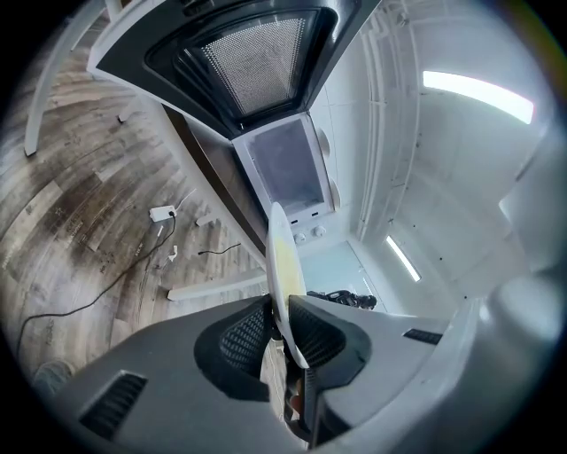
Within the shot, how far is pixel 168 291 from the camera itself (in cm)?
62.0

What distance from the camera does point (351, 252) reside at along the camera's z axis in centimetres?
384.2

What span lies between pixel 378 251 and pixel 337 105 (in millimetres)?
3916

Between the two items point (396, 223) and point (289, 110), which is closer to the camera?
point (289, 110)

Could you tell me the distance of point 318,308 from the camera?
80 mm

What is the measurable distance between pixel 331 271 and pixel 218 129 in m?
4.096

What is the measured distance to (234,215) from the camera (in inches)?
11.31

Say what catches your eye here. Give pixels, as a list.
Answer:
- plate (286,262)

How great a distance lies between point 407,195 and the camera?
241.4cm

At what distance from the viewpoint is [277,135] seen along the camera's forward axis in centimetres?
42.9

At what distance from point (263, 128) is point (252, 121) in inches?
2.40

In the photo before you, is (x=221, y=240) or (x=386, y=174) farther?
(x=386, y=174)

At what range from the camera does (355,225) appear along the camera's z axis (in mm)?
4002

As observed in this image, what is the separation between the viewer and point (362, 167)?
8.720ft

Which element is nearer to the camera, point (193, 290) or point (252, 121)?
point (252, 121)

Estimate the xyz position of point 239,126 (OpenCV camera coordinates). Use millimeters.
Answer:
(-102, -234, 265)

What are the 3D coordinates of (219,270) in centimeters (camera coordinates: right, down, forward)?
(-63.0, 43.9, 121.4)

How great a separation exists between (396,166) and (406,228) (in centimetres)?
162.6
